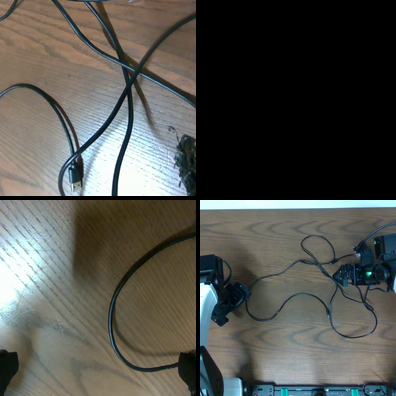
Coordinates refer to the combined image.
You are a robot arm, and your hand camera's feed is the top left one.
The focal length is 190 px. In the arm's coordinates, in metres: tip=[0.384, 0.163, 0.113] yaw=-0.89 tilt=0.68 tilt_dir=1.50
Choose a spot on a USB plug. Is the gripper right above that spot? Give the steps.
USB plug: at (76, 179)
Spot straight below the gripper: (135, 122)
Offset right in the picture ≈ -0.069 m
Offset up in the picture ≈ -0.073 m
Picture right, in the arm's axes = (cos(yaw), sin(yaw)) = (cos(-0.89), sin(-0.89)) = (0.629, -0.777)
Picture up, in the arm's axes = (-sin(yaw), cos(yaw)) = (0.777, 0.629)
Move = offset right × picture right + offset up × picture up = -0.069 × (0.629, -0.777) + (-0.073) × (0.777, 0.629) = (-0.100, 0.008) m
Goal = tip + move = (0.384, 0.163) + (-0.100, 0.008) = (0.284, 0.171) m
Length of the move = √((-0.100)² + 0.008²) = 0.100 m
Lined up (within 0.02 m)? 0.100 ≥ 0.02, so no
